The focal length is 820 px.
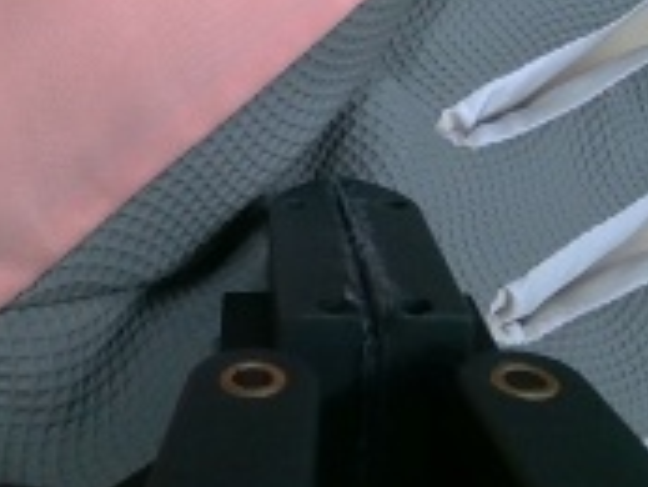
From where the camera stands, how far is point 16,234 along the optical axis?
95mm

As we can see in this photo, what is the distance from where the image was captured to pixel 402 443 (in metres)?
0.082

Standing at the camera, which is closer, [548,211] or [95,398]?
[95,398]

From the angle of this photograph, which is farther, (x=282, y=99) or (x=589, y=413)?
(x=282, y=99)

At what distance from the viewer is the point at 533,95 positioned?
0.153m

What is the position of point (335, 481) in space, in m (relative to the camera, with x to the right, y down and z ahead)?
(0.001, 0.024, 0.082)

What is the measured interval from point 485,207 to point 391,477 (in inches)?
2.28

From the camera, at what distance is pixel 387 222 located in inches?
3.89

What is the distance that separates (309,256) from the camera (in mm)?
91

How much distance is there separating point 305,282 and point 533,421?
28 millimetres

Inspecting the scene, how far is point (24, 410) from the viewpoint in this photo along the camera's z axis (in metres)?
0.093

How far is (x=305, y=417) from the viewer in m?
0.068

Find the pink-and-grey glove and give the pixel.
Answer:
(91, 125)

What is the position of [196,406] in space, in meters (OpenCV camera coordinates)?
(-0.011, 0.014, 0.069)

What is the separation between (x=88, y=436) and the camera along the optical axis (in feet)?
0.312

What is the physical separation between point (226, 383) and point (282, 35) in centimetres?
6.4

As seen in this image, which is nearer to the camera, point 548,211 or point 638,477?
point 638,477

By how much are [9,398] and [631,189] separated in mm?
101
